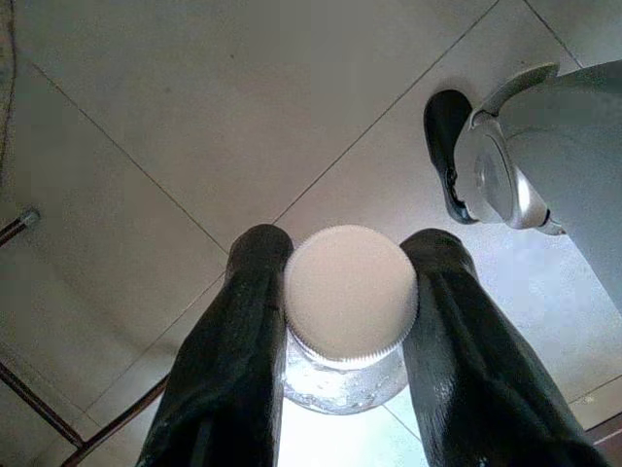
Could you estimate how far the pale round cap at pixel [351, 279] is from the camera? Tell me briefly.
Roughly 8 centimetres.
